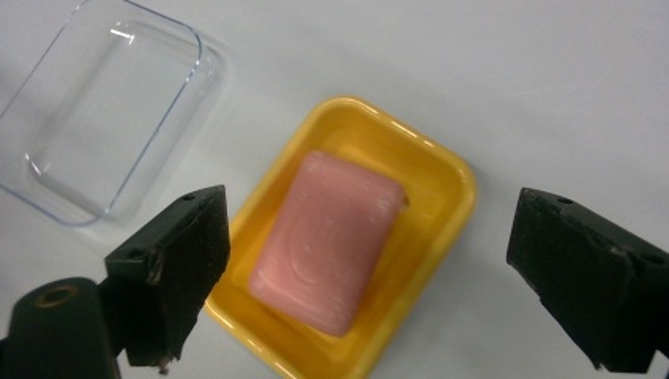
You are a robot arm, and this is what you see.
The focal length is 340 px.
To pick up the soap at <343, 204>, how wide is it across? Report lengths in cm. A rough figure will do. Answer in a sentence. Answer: To grasp the soap at <343, 204>, the gripper must open about 5 cm.
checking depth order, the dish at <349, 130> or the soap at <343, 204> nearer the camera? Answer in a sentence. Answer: Measured from the camera, the closer of the dish at <349, 130> and the soap at <343, 204> is the soap.
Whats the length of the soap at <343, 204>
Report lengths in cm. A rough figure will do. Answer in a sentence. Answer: The overall length of the soap at <343, 204> works out to 7 cm.
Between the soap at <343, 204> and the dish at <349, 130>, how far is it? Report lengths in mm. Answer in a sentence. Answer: Measured point to point, the dish at <349, 130> and the soap at <343, 204> are 49 mm apart.
